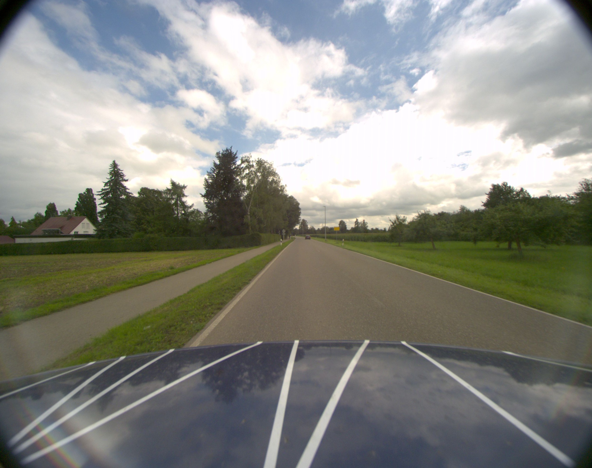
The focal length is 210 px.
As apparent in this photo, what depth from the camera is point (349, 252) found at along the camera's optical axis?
59.4 feet

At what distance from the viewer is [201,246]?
40.6 metres

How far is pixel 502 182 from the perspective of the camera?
5157 centimetres

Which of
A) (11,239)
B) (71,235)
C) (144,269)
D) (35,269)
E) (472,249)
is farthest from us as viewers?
(11,239)

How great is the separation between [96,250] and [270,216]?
37406 millimetres

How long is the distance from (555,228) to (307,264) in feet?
61.3

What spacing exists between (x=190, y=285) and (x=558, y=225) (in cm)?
2453

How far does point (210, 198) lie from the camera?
4348 centimetres

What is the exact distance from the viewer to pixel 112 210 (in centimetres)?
5245

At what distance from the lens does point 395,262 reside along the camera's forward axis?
11.7m

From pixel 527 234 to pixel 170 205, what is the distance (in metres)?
51.7

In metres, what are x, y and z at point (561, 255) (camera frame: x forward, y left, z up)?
(18.38, -23.40, -1.71)

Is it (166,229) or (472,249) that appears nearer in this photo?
(472,249)

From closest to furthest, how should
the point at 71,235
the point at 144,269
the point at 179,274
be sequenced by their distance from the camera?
the point at 179,274 < the point at 144,269 < the point at 71,235

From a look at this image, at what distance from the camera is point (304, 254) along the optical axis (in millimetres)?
16038

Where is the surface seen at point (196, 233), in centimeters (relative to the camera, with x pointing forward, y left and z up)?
(4845, 2340, 72)

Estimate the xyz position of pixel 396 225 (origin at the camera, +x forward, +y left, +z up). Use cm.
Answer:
(3476, -1655, 183)

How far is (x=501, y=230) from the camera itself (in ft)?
49.2

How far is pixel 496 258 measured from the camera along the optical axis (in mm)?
16688

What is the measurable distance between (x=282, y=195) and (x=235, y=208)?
857 inches

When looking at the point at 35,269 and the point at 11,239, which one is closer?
the point at 35,269

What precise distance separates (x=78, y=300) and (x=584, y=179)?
221 feet

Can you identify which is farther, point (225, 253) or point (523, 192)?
point (523, 192)
